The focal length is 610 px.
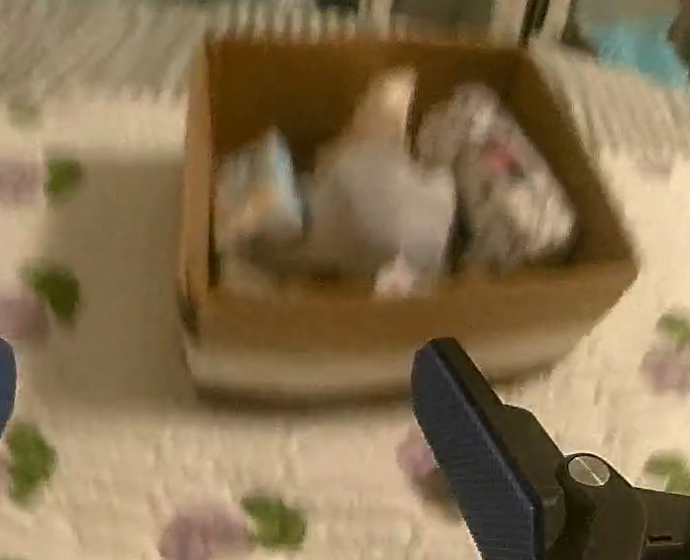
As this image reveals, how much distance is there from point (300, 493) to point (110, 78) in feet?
1.159

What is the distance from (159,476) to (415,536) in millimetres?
129

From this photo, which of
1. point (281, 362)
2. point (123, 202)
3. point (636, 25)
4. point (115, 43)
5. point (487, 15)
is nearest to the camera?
point (281, 362)

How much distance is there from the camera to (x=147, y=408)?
11.84 inches

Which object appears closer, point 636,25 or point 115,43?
point 115,43

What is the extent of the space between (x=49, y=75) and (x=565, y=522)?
1.605ft

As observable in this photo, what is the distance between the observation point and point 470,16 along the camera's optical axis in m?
1.932

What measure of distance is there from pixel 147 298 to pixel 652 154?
0.444 meters

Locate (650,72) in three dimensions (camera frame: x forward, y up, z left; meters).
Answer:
(1.492, 0.524, -0.887)

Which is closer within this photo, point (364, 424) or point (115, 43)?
point (364, 424)

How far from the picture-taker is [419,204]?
12.53 inches

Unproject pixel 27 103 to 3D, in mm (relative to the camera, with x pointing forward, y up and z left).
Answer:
(400, 130, 237)

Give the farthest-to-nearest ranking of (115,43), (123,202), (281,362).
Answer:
(115,43) → (123,202) → (281,362)

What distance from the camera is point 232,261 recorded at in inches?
13.54

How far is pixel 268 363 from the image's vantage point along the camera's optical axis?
0.266 meters

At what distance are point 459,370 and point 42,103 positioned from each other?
1.337ft

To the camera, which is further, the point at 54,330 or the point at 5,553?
the point at 54,330

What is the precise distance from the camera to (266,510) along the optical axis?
0.284 m

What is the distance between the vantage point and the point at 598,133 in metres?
0.509

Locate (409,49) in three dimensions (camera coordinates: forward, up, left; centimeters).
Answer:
(35.9, 13.9, -4.4)

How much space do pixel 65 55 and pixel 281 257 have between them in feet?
0.988

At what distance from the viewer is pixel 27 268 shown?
329 millimetres

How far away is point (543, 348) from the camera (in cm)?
30.8
